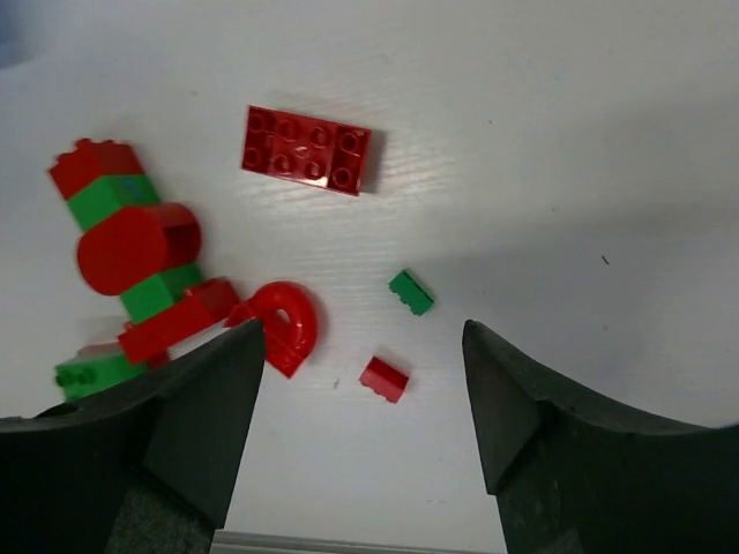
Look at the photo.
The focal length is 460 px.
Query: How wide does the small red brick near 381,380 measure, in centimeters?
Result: 1.6
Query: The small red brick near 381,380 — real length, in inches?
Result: 0.9
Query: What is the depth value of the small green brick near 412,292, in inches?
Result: 9.1
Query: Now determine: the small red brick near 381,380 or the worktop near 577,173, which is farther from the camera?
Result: small red brick
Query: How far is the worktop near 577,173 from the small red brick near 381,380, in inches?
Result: 5.5
